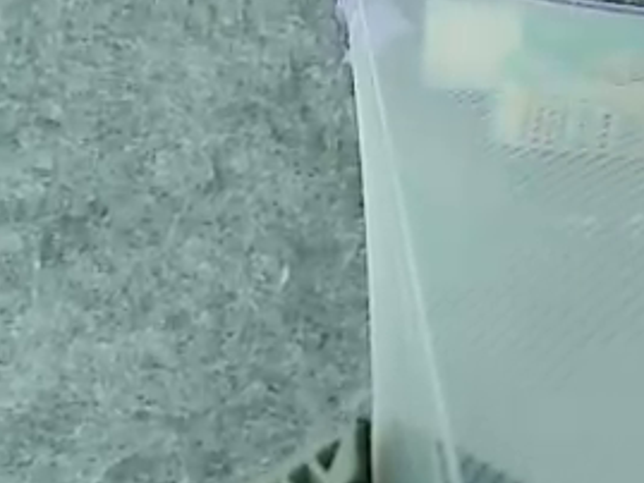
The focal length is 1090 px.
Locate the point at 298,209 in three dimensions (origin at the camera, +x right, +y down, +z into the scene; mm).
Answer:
(-5, -7, 228)

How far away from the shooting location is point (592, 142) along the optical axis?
0.694 ft

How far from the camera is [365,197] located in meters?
0.222

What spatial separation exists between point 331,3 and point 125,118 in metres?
0.048

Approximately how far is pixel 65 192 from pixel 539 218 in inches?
3.74

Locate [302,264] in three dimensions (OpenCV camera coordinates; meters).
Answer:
(-0.004, 0.005, 0.230)

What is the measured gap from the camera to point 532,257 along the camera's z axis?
19.1 cm

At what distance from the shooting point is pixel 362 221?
0.749 ft

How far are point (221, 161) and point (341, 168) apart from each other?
0.024m

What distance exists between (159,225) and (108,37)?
38 millimetres

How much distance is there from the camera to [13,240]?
0.226 metres

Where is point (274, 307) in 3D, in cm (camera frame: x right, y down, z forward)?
(-1.0, 1.4, 23.0)

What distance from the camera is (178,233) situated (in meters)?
0.228

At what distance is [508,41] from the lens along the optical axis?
21.7cm

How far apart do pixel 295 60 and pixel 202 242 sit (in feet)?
0.137

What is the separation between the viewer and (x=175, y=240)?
0.748ft

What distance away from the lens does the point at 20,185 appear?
22.5 centimetres

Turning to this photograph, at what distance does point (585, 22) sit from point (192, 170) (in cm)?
8.7
